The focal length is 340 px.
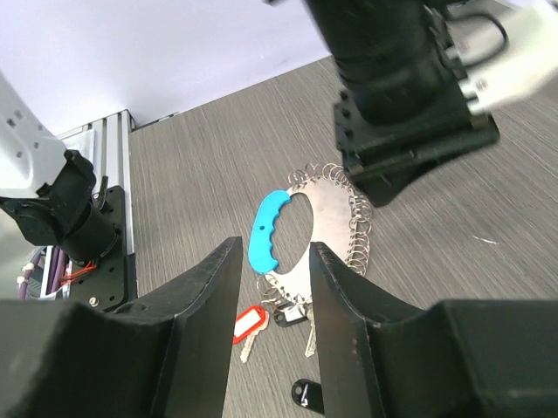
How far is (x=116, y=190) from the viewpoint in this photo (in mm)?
499

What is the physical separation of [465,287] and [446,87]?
0.202 metres

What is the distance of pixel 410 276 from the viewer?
0.340m

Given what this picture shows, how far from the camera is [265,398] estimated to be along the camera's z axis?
30.2cm

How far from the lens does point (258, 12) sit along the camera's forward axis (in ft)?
1.937

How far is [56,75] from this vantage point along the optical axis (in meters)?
0.570

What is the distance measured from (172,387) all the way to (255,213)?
0.368 m

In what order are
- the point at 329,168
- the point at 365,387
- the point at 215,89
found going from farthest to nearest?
the point at 215,89 → the point at 329,168 → the point at 365,387

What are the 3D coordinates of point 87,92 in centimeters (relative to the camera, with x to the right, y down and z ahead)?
(-34.2, -20.8, 60.6)

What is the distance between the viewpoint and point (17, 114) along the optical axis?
0.935 ft

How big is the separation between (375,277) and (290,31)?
49.4 centimetres

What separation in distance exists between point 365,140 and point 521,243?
229mm

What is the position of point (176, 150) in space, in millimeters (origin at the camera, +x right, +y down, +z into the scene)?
(-161, -92, 539)

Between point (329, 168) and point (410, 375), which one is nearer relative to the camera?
point (410, 375)

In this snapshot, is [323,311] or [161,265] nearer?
[323,311]

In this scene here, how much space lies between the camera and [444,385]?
3.6 cm

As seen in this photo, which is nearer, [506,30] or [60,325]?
[60,325]

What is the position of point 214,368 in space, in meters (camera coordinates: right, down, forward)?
(-0.017, 0.043, 0.092)

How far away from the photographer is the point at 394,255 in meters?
0.357

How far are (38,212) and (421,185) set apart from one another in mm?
412

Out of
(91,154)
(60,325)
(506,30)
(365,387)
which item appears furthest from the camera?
(91,154)

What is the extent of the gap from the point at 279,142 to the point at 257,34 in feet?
0.829

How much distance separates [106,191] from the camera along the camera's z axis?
501mm
